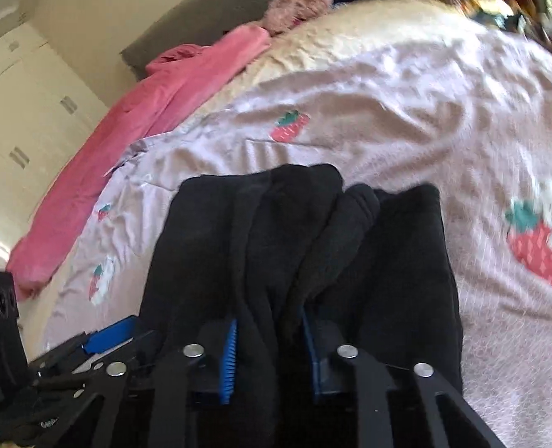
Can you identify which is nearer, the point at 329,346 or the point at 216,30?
the point at 329,346

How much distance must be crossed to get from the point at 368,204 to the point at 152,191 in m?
0.381

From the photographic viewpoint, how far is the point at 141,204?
0.403 metres

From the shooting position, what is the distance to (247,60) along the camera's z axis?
82.2 centimetres

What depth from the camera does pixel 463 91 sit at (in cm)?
20.5

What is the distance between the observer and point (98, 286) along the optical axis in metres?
0.342

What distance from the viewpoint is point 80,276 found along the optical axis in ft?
1.380

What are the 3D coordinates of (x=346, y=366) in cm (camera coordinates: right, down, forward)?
(2.3, 4.5, 7.0)

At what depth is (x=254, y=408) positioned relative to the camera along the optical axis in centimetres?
8.8

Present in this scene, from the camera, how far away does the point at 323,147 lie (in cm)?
26.0

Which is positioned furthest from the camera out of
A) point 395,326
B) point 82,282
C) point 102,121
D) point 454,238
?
point 102,121

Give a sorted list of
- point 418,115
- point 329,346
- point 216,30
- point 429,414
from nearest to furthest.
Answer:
point 429,414 → point 329,346 → point 418,115 → point 216,30

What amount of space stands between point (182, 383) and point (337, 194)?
0.436ft

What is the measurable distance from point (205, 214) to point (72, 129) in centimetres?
272.6

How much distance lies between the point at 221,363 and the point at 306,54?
28.41 inches

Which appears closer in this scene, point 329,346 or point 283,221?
point 329,346

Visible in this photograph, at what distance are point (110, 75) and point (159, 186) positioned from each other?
2567 millimetres

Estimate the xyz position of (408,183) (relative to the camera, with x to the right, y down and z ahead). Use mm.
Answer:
(107, -34, 185)

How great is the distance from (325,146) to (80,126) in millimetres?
2786

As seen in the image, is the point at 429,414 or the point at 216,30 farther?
the point at 216,30

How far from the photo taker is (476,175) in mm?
150

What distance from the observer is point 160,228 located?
1.106 feet

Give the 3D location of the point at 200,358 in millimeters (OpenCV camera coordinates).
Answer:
(-24, 43, 71)
